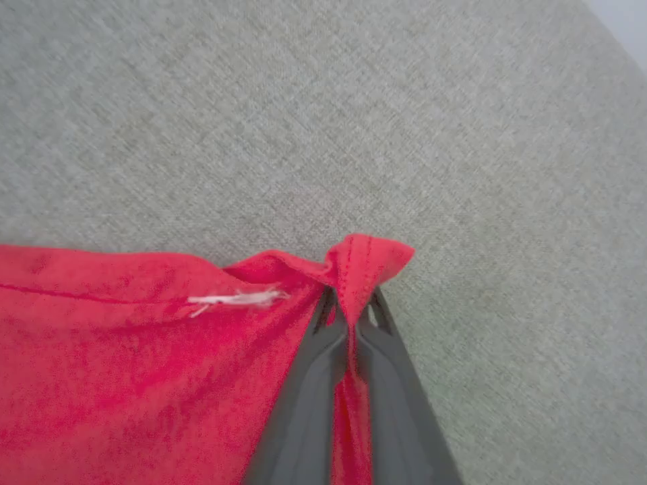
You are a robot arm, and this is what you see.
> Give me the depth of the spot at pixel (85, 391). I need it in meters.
roughly 0.108 meters
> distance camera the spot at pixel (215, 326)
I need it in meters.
roughly 0.116 meters
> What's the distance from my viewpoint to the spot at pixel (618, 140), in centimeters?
roughly 17.8 centimeters
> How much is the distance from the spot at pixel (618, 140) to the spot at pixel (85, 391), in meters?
roughly 0.279 meters
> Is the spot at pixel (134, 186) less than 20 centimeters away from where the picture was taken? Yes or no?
yes
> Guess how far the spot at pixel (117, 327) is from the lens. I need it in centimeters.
roughly 11.0 centimeters
